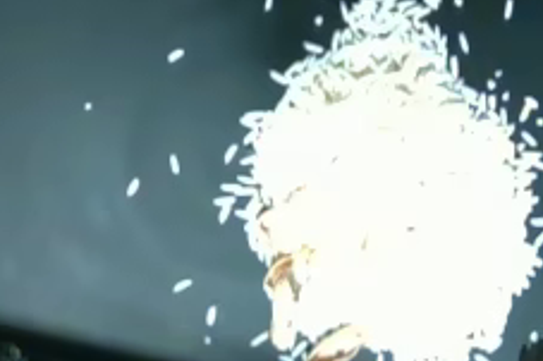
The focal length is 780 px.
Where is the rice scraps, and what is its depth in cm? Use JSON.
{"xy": [407, 192], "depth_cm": 25.4}
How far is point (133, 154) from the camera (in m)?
0.254
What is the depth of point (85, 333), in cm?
25.6
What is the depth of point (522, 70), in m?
0.254
